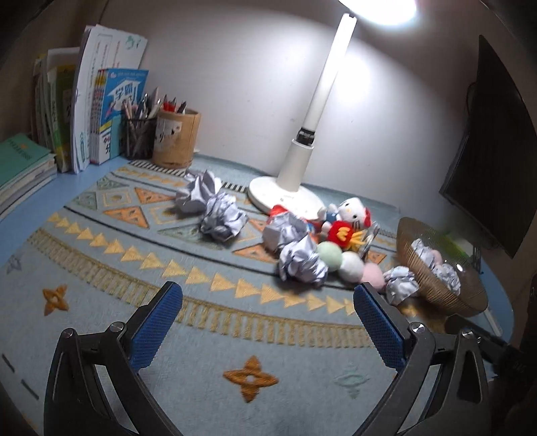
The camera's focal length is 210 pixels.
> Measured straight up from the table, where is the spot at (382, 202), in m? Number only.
0.043
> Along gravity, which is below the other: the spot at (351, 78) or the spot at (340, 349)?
spot at (340, 349)
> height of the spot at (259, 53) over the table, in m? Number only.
0.286
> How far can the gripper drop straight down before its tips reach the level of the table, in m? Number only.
0.079
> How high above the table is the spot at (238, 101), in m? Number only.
0.160
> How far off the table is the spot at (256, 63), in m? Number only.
0.259
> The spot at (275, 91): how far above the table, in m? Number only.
0.206
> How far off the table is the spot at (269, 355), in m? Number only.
0.000
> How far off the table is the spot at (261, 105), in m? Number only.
0.163
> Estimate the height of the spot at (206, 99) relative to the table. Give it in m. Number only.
0.151
